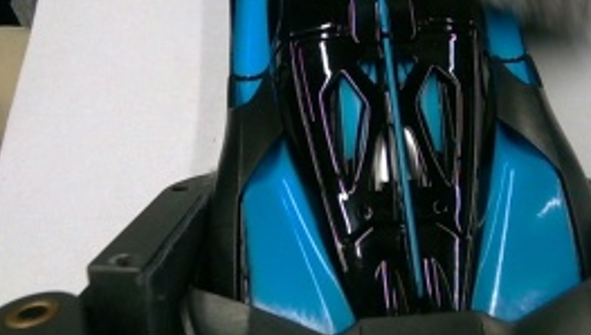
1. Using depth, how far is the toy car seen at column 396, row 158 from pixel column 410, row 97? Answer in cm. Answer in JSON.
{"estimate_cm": 1.1}
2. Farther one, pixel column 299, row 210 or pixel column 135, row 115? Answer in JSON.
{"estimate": "pixel column 135, row 115"}
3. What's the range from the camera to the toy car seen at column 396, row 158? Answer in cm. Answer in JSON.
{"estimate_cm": 7.4}
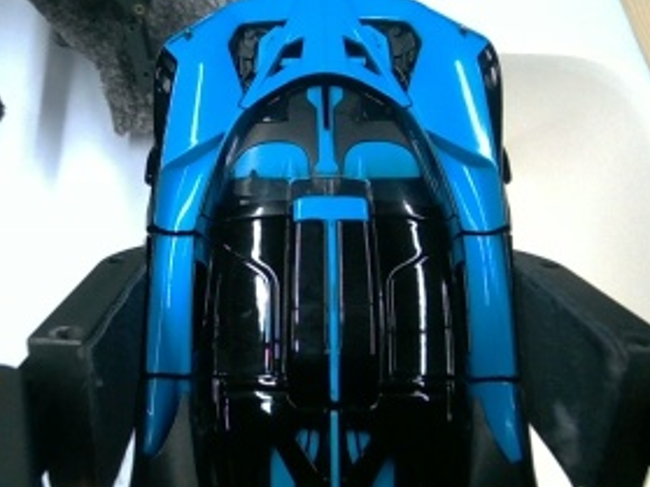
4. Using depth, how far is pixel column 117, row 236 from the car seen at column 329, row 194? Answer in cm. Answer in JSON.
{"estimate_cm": 26.5}
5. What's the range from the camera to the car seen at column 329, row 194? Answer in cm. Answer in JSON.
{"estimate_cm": 8.6}
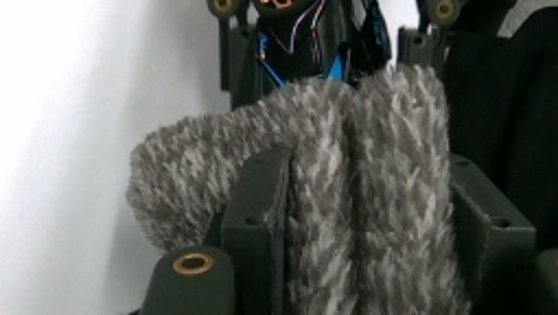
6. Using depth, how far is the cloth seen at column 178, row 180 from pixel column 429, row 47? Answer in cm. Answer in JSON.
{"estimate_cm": 8.9}
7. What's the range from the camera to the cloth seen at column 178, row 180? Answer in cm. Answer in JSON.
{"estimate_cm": 10.1}
